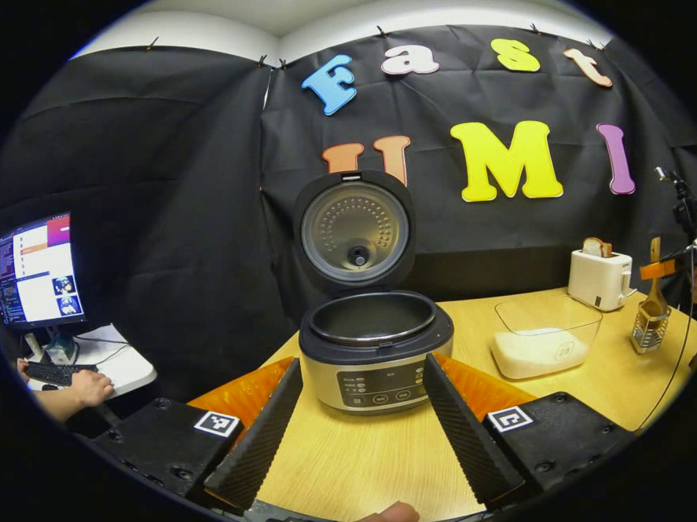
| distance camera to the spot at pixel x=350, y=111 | 773 mm |
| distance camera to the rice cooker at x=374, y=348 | 262 mm |
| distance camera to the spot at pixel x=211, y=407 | 78 mm |
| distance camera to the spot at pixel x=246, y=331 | 851 mm |
